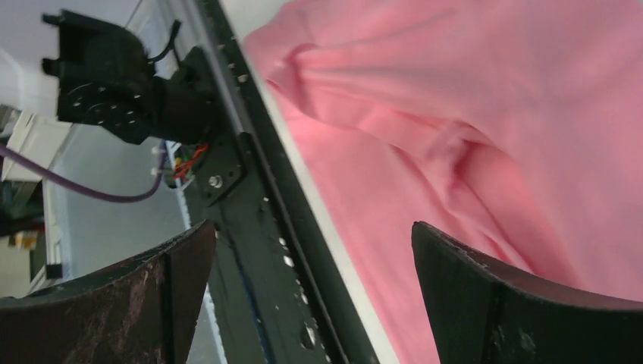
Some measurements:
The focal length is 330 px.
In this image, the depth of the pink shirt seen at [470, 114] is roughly 207 mm.
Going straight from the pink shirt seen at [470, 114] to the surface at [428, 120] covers 26 mm.
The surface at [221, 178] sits 345 mm from the camera.
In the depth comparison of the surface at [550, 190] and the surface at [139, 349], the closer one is the surface at [139, 349].
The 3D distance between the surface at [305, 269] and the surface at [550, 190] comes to 187 mm.
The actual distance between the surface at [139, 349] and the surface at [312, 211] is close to 202 mm.
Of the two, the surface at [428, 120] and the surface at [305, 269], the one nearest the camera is the surface at [428, 120].
